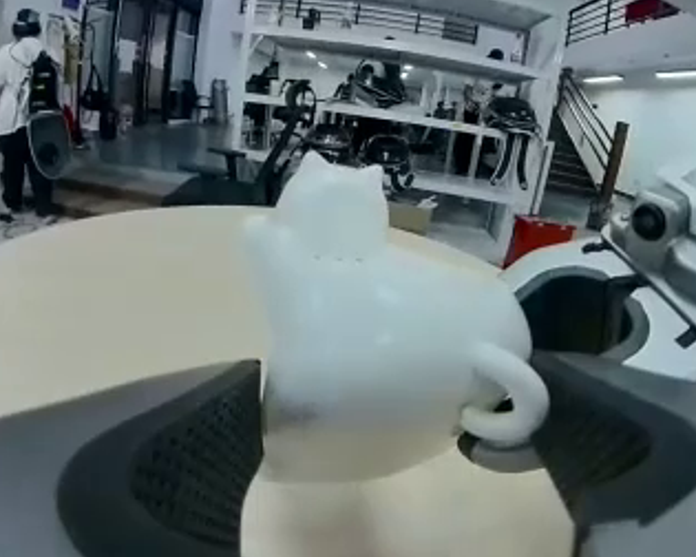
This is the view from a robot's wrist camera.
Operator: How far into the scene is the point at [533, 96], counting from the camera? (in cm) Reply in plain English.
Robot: Looks like 194cm.
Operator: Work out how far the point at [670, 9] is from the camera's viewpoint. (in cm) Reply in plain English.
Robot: Approximately 227cm.
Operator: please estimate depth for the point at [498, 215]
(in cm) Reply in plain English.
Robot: Roughly 239cm from the viewpoint.
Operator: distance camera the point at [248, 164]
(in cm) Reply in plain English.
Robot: It's about 201cm away.
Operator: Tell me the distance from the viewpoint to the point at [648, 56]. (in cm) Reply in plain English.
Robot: Looks like 336cm.
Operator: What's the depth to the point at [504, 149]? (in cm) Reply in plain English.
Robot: It's 182cm away.
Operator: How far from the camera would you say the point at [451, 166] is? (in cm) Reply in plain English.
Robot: Looks like 370cm.
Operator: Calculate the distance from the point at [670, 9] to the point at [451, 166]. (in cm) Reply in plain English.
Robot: 410cm or so.
